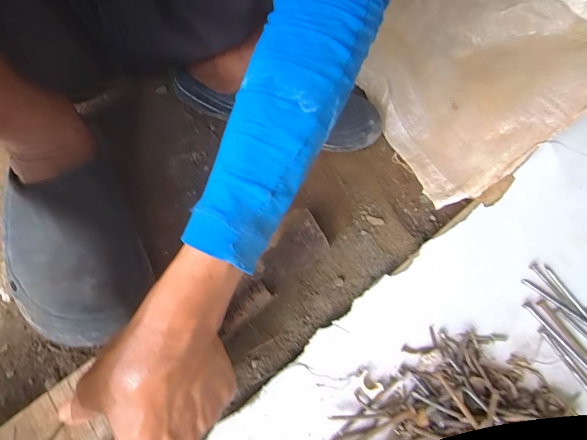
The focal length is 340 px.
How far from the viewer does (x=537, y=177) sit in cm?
42.5

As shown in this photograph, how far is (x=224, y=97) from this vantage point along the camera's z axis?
0.424 m

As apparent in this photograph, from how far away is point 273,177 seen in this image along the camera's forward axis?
0.210m

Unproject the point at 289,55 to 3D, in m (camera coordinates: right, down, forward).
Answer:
(-0.003, -0.099, 0.207)

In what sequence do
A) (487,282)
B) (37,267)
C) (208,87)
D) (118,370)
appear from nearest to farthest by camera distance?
(118,370) < (37,267) < (487,282) < (208,87)

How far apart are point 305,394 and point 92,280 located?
211 millimetres

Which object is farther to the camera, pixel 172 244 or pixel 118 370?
pixel 172 244

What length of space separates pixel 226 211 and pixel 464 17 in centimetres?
46.6

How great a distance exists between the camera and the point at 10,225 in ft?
1.000

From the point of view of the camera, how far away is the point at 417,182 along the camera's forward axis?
1.452 feet

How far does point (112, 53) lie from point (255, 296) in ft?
0.851

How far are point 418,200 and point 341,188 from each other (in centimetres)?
9.8

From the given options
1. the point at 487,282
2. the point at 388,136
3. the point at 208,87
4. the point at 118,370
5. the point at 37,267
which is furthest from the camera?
the point at 388,136

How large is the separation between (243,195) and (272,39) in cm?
10.4

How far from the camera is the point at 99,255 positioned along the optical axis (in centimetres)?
30.2

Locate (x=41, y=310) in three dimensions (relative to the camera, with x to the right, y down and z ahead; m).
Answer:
(-0.214, 0.077, 0.283)

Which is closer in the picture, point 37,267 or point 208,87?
point 37,267

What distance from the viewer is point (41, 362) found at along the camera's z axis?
0.299 m

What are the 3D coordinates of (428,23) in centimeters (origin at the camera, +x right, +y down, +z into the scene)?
(19.1, -27.9, 49.6)

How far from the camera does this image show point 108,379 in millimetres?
196

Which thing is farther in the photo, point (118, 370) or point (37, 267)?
point (37, 267)

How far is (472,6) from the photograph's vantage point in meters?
0.466

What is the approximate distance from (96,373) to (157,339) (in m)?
0.046
